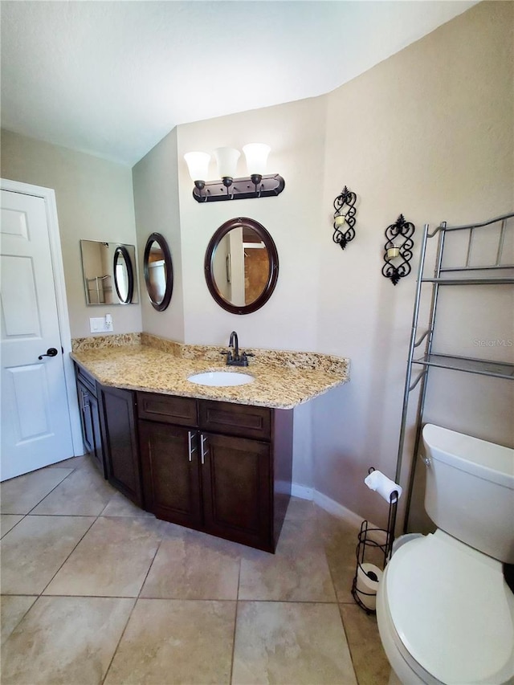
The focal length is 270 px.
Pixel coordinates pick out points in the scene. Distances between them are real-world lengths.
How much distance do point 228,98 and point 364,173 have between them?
89 centimetres

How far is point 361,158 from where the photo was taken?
1.39m

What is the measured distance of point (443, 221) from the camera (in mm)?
1167

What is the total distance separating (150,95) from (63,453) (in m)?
2.67

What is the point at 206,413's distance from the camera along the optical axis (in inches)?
54.7

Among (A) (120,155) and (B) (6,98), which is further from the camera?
(A) (120,155)

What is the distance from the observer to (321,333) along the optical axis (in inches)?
65.0

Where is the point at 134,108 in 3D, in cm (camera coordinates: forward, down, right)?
(164, -142, -74)

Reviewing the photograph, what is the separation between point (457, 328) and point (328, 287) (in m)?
0.67

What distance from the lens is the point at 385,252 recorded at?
4.43 ft

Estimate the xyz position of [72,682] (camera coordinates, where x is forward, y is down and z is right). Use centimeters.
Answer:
(98, 123, -67)

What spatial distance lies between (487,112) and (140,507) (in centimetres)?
258

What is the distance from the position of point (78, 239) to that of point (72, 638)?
2426mm

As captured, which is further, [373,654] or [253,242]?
[253,242]

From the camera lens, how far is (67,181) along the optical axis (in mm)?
2109

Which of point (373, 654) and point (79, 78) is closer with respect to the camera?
point (373, 654)

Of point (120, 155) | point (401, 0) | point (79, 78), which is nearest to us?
point (401, 0)

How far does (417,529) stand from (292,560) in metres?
0.65

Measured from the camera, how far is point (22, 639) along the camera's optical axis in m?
1.10

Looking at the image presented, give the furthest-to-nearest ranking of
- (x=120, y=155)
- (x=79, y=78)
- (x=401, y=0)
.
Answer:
(x=120, y=155) → (x=79, y=78) → (x=401, y=0)

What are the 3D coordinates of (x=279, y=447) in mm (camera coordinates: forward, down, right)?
(1403, 546, 115)

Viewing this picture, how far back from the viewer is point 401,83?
48.1 inches

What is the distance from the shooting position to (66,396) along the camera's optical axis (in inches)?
89.0
